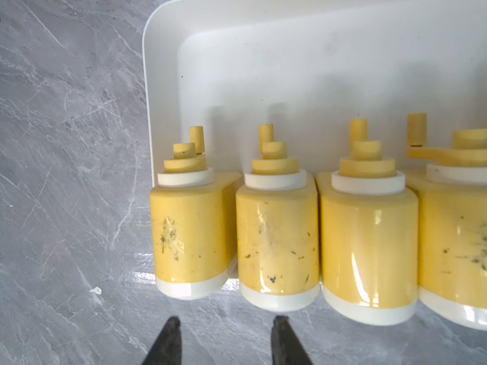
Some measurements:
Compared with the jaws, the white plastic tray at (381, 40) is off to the right.
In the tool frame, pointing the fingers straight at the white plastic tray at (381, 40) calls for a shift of 4.2 inches right and 2.9 inches up.
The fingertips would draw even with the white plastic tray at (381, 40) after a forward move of 6.2 inches.
